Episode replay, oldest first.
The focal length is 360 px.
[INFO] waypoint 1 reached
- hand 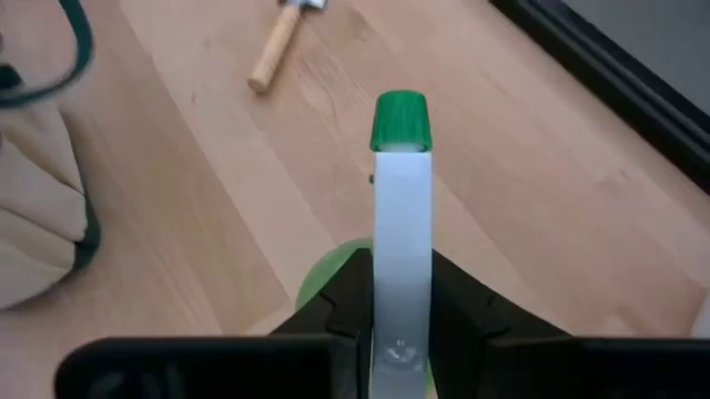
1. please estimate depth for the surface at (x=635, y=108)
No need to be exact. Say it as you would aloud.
Two hundred eighty-one millimetres.
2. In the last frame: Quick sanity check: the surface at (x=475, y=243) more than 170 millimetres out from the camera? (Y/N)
Y.
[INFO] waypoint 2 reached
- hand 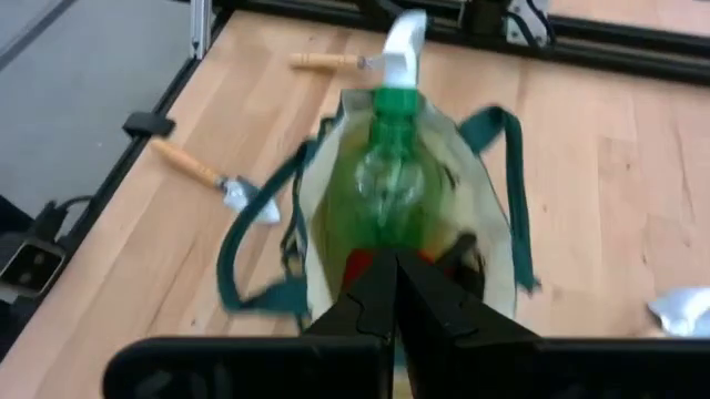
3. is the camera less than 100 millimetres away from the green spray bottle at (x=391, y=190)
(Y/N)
N.
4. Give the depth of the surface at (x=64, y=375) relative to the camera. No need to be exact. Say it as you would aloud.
Three hundred eight millimetres.
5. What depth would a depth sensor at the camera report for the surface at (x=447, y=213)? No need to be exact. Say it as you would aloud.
Two hundred fifty-six millimetres.
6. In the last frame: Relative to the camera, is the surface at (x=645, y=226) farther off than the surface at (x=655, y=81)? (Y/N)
N.
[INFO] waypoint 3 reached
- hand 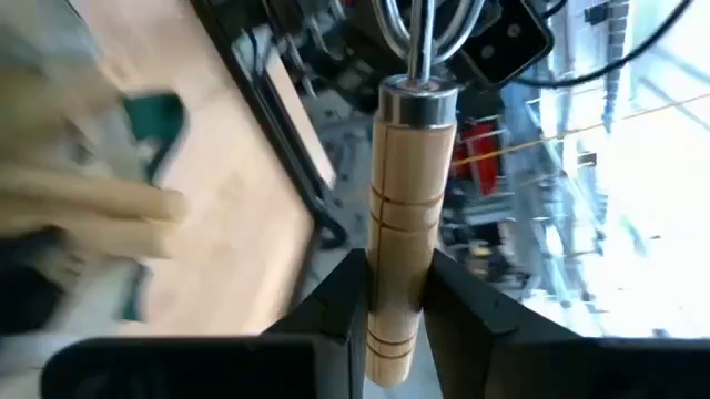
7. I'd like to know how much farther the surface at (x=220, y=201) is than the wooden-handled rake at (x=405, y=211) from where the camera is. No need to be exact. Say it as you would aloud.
Three hundred seventy-four millimetres.
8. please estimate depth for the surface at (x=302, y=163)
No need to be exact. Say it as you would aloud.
Six hundred seventy millimetres.
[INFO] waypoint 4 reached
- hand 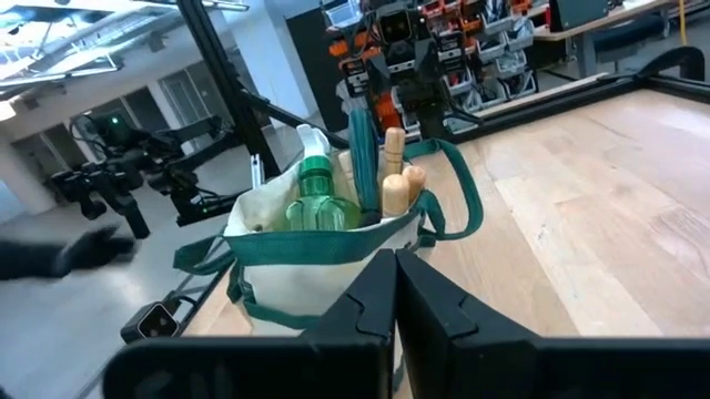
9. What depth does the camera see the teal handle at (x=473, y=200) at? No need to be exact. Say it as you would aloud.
Two hundred ninety-seven millimetres.
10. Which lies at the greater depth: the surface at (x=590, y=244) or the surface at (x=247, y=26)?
The surface at (x=247, y=26).
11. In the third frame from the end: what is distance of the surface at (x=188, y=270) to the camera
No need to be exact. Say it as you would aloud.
Three hundred fifty millimetres.
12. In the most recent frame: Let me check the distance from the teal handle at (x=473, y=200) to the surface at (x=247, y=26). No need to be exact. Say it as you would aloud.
Five thousand one hundred ninety-three millimetres.
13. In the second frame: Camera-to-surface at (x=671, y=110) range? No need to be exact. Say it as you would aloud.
Four hundred thirty-one millimetres.
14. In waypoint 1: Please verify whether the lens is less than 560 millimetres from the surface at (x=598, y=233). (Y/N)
Y.
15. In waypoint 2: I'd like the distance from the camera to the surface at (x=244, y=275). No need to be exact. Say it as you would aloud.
Three hundred forty-seven millimetres.
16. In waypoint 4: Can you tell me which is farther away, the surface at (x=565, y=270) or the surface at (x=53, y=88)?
The surface at (x=53, y=88).
